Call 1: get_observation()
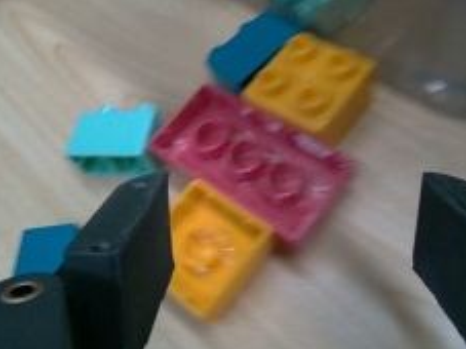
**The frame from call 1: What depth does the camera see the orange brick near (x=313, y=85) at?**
0.139 meters.

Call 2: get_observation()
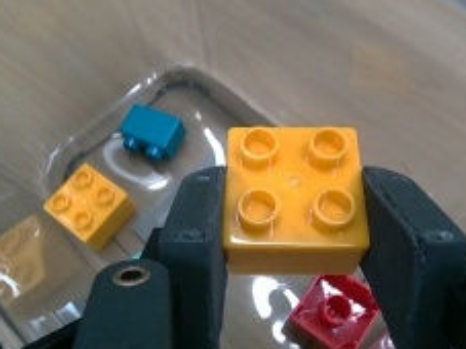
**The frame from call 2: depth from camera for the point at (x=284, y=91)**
0.262 meters.

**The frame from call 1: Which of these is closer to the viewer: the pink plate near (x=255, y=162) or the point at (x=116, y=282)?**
The point at (x=116, y=282).

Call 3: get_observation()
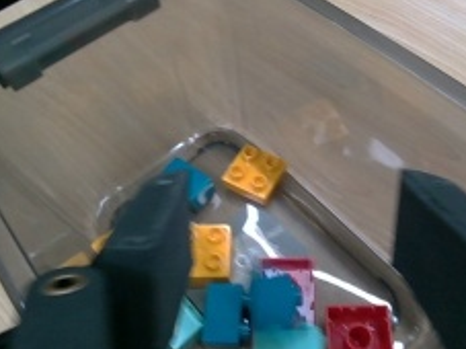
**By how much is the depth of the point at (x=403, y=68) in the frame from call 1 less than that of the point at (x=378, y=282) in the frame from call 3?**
0.110 meters.

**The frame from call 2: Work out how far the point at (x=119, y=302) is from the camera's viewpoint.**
0.062 meters.

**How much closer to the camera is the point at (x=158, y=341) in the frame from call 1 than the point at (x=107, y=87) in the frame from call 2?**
0.148 meters.

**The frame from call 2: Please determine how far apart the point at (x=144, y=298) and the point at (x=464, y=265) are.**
0.049 meters.

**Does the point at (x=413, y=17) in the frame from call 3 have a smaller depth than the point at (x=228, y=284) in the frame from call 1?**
No.

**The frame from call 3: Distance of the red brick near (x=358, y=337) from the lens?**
0.226 meters.

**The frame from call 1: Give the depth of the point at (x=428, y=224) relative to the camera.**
0.090 meters.

